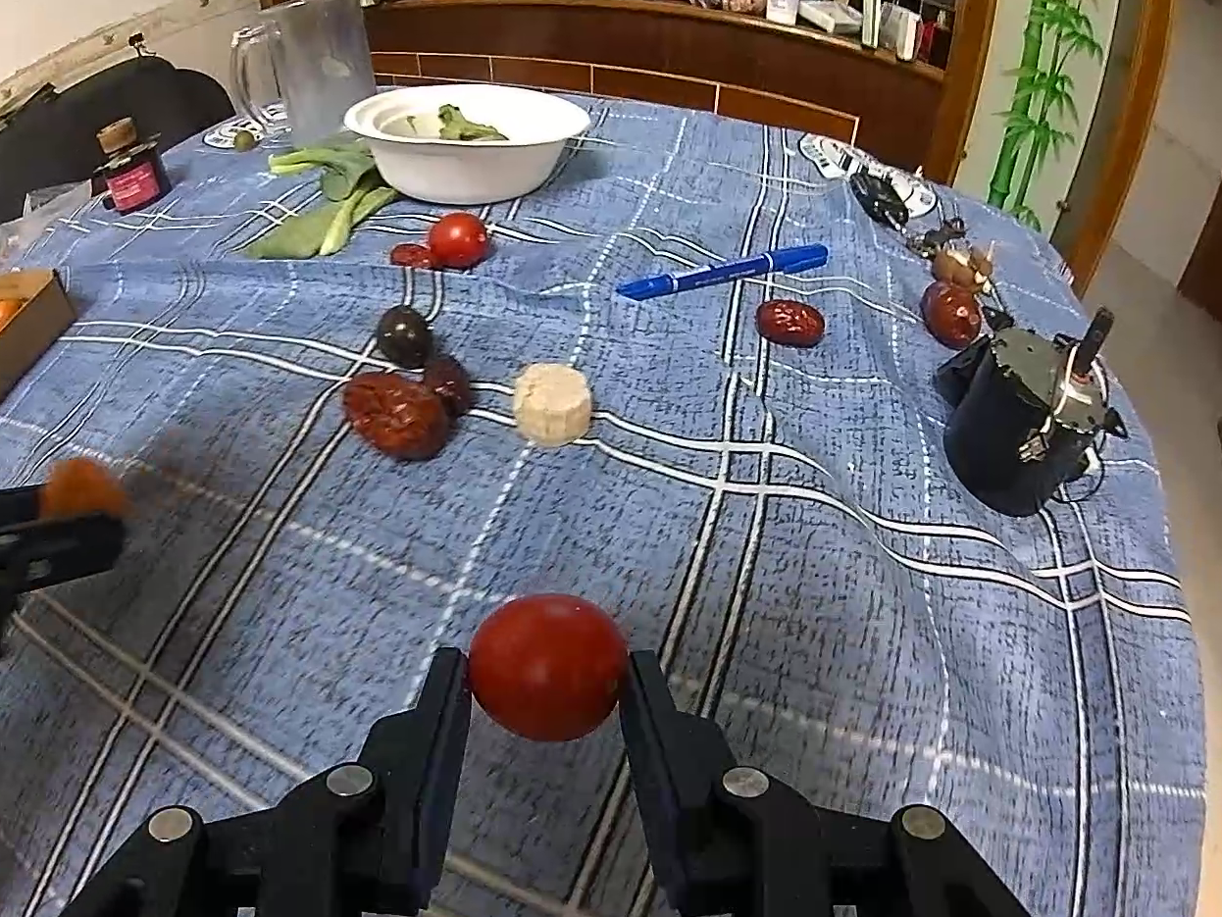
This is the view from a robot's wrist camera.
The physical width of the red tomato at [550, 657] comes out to 3 cm.
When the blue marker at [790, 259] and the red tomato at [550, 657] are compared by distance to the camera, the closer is the red tomato.
